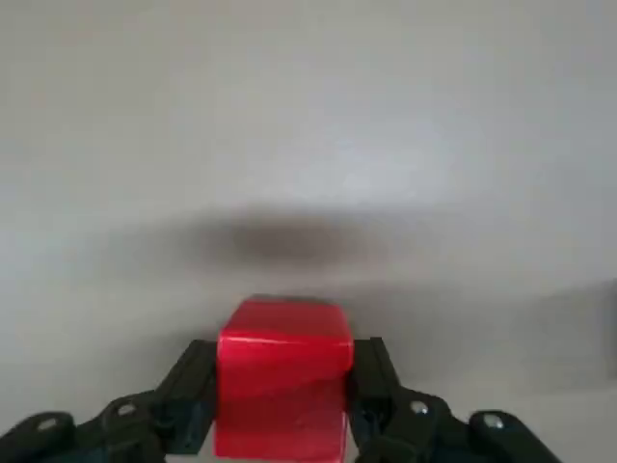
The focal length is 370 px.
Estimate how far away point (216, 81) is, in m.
0.19
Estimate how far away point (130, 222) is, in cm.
19.3
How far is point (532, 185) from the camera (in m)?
0.19
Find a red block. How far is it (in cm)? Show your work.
Location: (282, 375)
Edges: (217, 376), (345, 384)
Apparent size = √((345 − 217)² + (384 − 376)²) = 128 px
True size ≈ 4.3 cm
Distance from the camera = focal length × true size / apparent size = 370 × 4.3 / 128 = 12.4 cm
